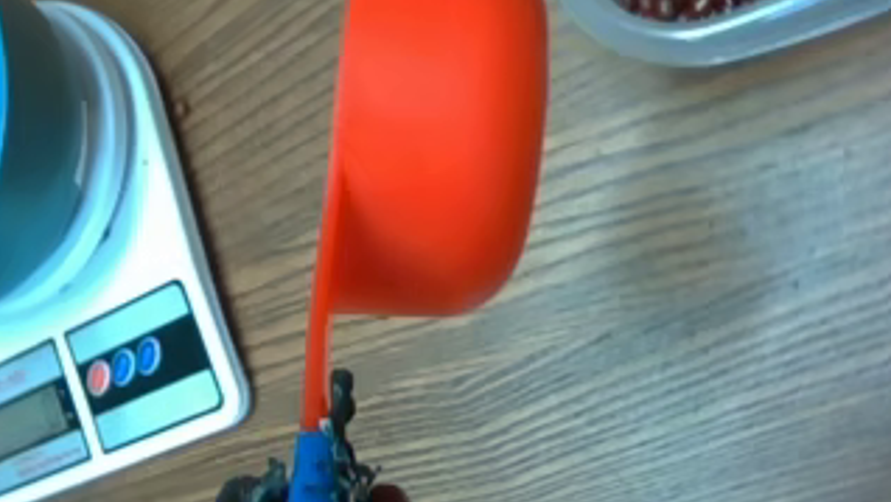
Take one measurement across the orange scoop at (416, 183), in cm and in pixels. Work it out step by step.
Real size ≈ 2.7 cm
Endpoints: (329, 173), (530, 196)
Size in the image = √((530 − 329)² + (196 − 173)²) = 202 px
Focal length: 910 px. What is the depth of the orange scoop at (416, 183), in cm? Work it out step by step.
Distance from the camera = focal length × real size / size in the image = 910 × 2.7 / 202 = 12.2 cm
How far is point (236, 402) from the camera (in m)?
0.36
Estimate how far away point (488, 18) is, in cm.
11.9
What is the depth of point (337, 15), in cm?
37.6
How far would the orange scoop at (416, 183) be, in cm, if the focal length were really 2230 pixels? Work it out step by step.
Distance from the camera = focal length × real size / size in the image = 2230 × 2.7 / 202 = 29.8 cm
